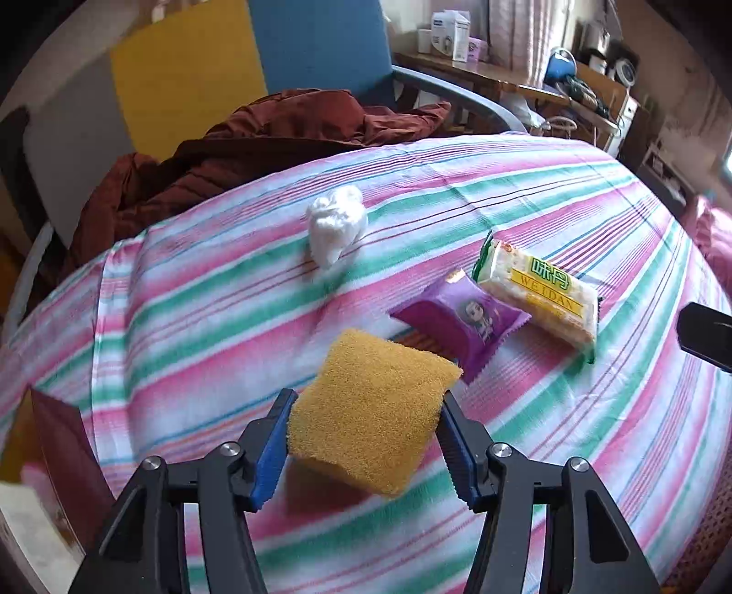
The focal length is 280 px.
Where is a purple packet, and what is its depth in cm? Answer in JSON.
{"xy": [461, 320], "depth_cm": 13.5}
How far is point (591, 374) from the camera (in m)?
0.144
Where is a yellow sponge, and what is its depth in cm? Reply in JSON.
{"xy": [373, 410], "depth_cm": 10.4}
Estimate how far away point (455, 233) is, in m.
0.204
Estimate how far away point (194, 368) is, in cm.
14.9
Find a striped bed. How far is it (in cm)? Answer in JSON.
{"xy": [526, 219], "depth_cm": 21.8}
